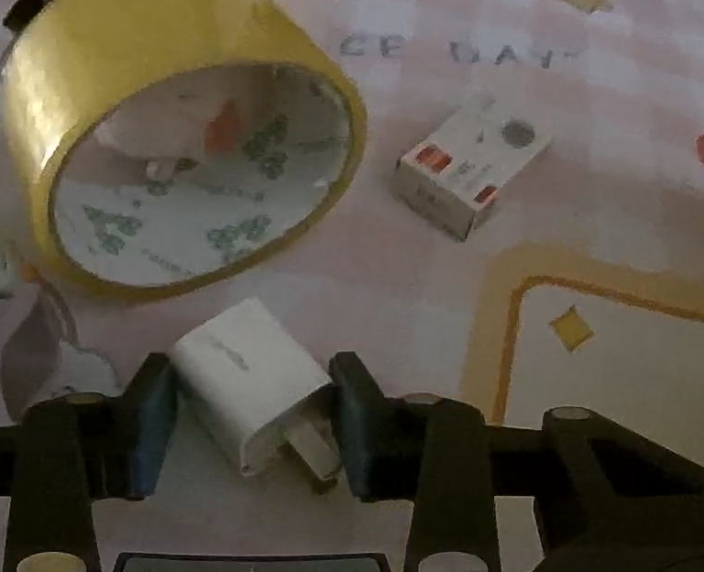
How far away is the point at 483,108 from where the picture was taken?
229 millimetres

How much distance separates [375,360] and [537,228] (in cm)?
7.5

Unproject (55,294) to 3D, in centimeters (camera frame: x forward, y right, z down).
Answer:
(18.1, -8.3, 0.4)

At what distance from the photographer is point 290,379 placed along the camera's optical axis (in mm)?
132

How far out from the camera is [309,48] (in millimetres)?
150

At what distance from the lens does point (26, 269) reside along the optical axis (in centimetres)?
15.6

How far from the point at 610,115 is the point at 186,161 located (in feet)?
0.557

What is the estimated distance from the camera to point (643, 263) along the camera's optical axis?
0.215 meters

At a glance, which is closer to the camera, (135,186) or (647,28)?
(135,186)

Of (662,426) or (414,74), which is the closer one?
(662,426)

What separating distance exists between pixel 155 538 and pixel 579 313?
13.5 centimetres

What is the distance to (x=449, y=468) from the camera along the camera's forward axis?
0.082m

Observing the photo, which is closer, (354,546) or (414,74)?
(354,546)

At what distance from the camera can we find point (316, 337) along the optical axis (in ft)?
0.615

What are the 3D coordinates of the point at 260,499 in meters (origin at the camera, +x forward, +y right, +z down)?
(0.160, -0.021, 0.052)

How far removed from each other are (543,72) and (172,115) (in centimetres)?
16.2

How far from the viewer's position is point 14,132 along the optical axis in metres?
0.145
